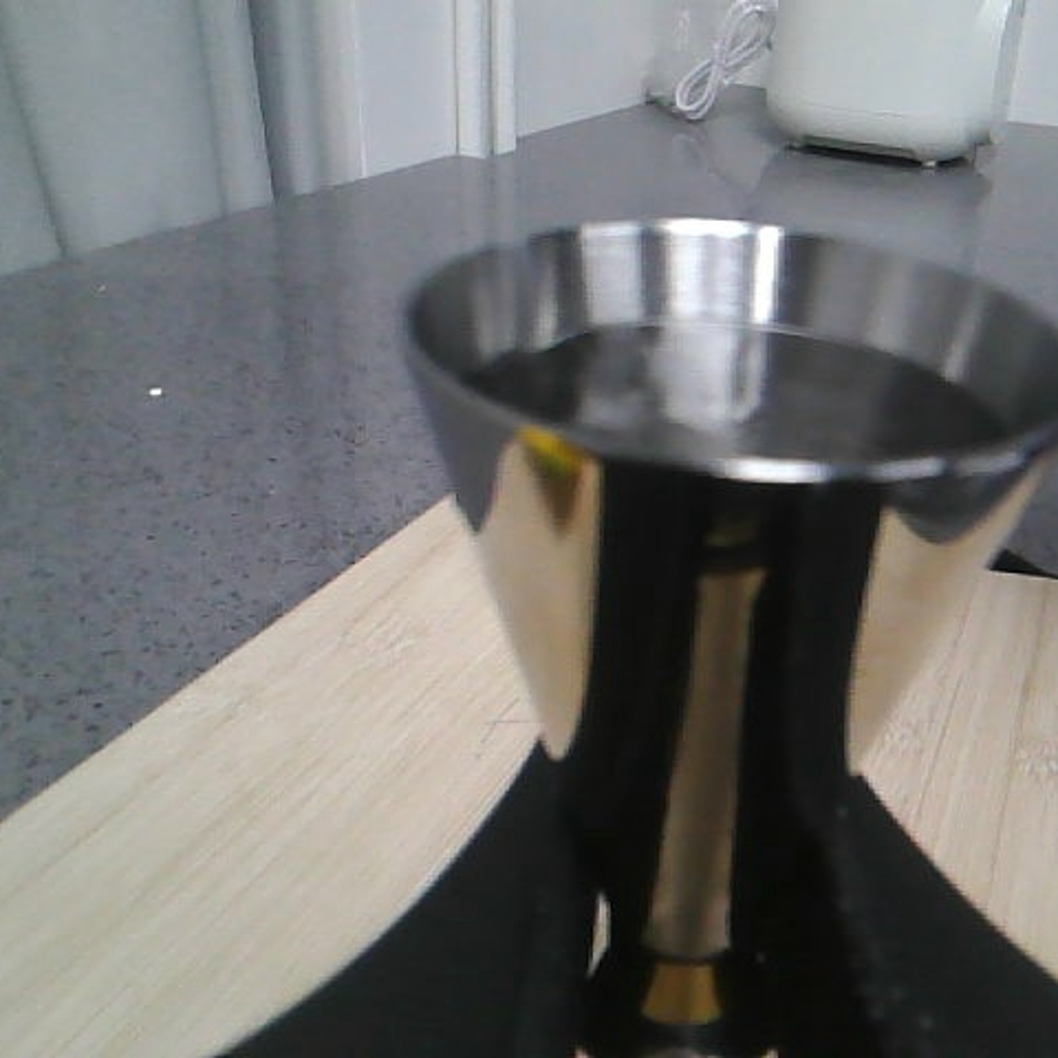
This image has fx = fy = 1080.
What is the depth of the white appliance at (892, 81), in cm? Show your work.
True size ≈ 20.7 cm
Endpoints: (768, 81), (1010, 81)
Size in the image = 1010 - 768 = 242 px
Distance = focal length · true size / size in the image = 1080 · 20.7 / 242 = 92.4 cm
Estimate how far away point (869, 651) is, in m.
0.070
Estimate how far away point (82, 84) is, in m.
0.576
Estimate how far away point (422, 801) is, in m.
0.226
